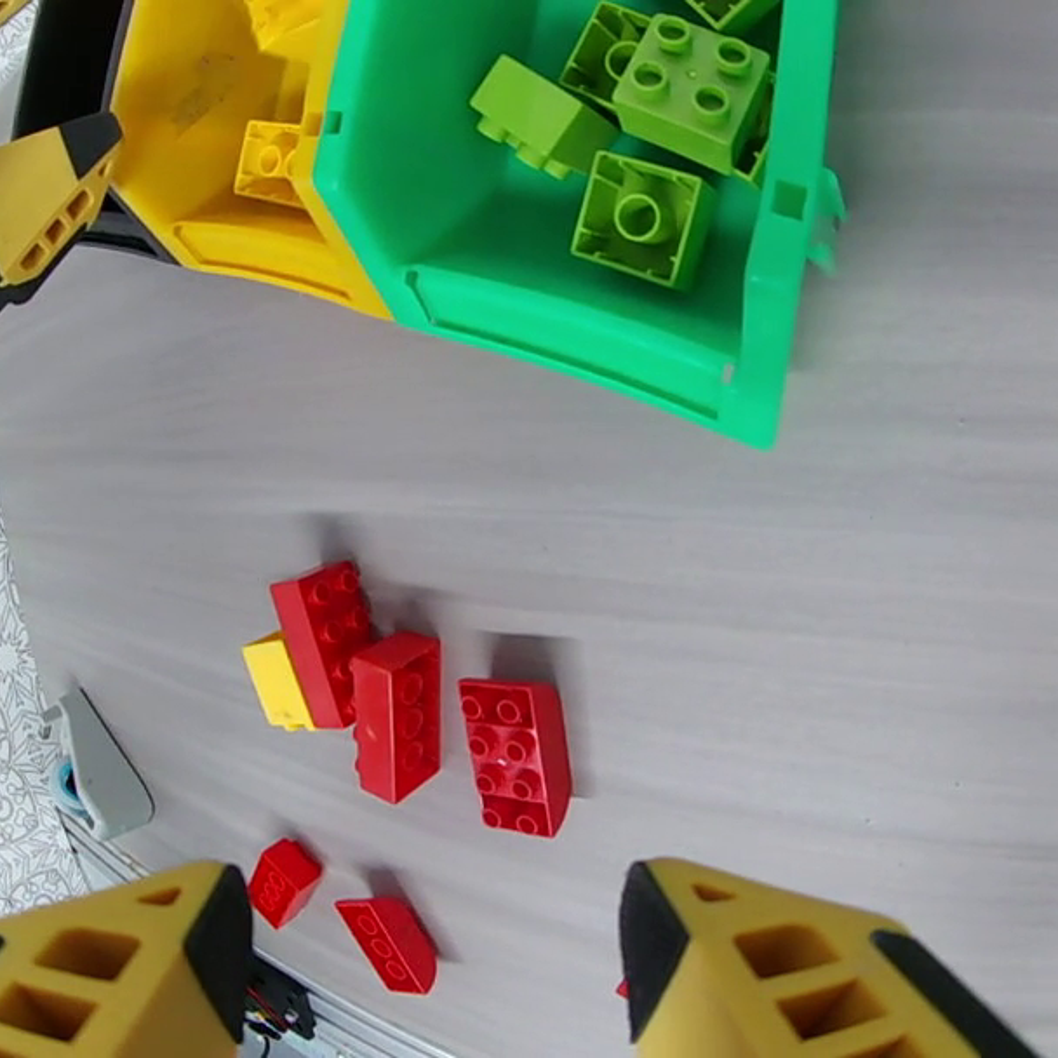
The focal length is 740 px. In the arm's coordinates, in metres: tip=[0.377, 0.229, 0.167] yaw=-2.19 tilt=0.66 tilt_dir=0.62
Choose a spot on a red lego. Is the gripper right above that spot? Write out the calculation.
Red lego: pixel (322, 630)
Spot straight below the gripper: (754, 586)
Error right in the picture ≈ -0.156 m
Error up in the picture ≈ -0.041 m
Picture right, in the arm's axes = (cos(yaw), sin(yaw)) = (cos(-2.19), sin(-2.19)) = (-0.580, -0.814)
Picture up, in the arm's axes = (-sin(yaw), cos(yaw)) = (0.814, -0.580)
Move = error right × picture right + error up × picture up = -0.156 × (-0.580, -0.814) + (-0.041) × (0.814, -0.580) = (0.057, 0.151) m
Target = tip + move = (0.377, 0.229) + (0.057, 0.151) = (0.434, 0.380) m
Length of the move = √(0.057² + 0.151²) = 0.161 m
Lined up (within 0.02 m)? 0.161 ≥ 0.02, so no
